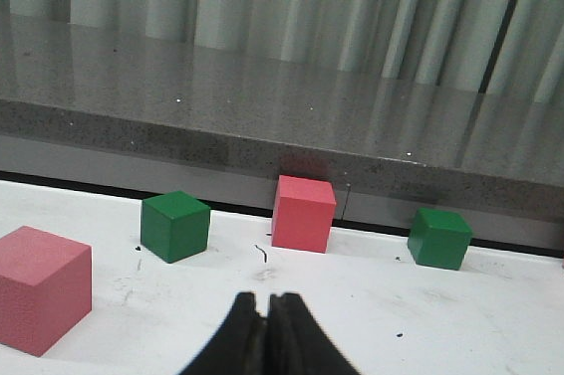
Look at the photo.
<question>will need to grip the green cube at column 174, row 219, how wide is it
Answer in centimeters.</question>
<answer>6.4 cm</answer>
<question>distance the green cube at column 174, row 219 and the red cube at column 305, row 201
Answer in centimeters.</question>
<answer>13.5 cm</answer>
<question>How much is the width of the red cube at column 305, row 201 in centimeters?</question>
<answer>6.0 cm</answer>
